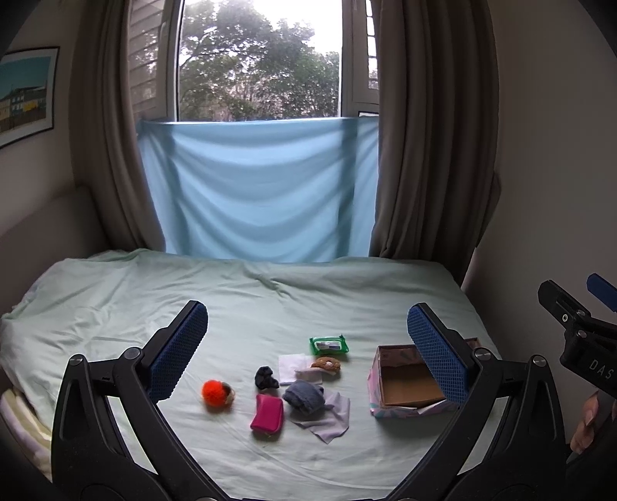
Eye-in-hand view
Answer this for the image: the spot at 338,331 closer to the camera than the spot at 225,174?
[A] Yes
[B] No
A
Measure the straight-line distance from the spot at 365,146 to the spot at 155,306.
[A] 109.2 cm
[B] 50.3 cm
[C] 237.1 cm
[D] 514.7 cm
A
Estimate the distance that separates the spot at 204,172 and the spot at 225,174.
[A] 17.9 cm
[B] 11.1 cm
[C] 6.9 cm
B
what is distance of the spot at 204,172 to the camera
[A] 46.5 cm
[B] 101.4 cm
B
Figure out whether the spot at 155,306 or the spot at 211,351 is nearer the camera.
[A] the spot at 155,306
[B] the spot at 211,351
B
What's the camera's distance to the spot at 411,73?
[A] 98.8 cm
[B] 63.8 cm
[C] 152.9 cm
B
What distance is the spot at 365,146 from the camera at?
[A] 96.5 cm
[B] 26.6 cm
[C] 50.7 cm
A
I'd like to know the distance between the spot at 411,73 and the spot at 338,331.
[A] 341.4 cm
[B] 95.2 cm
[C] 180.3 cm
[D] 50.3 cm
B
